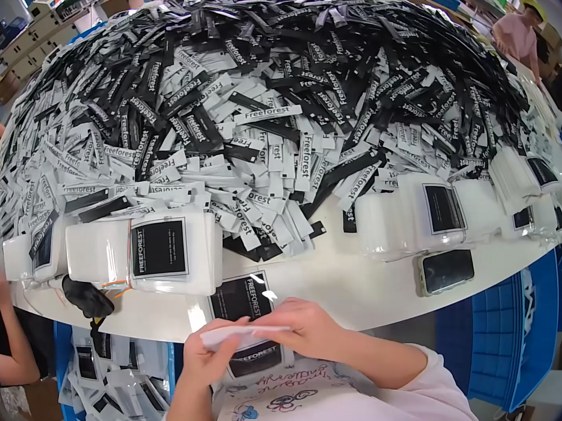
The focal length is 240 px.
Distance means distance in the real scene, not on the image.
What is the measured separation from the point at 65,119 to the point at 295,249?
1.885 feet

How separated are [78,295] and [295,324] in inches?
15.51

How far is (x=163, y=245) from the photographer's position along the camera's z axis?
1.038ft

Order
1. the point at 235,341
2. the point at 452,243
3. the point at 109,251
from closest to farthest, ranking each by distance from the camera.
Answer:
the point at 235,341
the point at 109,251
the point at 452,243

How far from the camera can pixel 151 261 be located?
0.311 meters

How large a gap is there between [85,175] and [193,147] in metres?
0.244

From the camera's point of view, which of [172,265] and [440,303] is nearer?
[172,265]

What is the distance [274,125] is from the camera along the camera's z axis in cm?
41.7

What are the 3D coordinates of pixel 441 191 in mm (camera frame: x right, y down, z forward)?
(291, -33, 370)

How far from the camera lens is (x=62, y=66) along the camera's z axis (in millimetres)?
432

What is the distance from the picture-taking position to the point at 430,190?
1.167 ft

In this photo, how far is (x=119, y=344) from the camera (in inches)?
17.13

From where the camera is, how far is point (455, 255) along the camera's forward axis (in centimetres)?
39.8

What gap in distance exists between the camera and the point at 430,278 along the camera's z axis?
387mm

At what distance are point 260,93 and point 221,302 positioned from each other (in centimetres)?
39.2

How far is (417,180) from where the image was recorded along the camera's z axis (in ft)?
1.173

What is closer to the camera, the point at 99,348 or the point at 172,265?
the point at 172,265

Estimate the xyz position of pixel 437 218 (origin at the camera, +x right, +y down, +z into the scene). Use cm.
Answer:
(25.9, 1.3, 34.2)

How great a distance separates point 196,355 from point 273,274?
193mm

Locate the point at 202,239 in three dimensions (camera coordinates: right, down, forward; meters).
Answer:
(-0.111, 0.042, 0.334)

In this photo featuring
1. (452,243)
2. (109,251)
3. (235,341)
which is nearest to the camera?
(235,341)

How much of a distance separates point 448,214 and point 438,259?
9.6cm

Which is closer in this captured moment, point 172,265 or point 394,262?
point 172,265
